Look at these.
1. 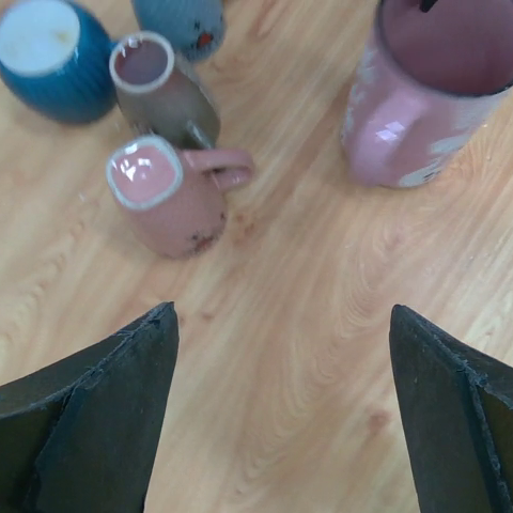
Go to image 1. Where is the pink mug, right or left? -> right
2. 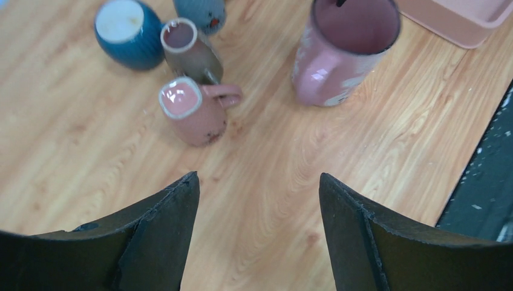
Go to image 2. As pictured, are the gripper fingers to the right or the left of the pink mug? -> left
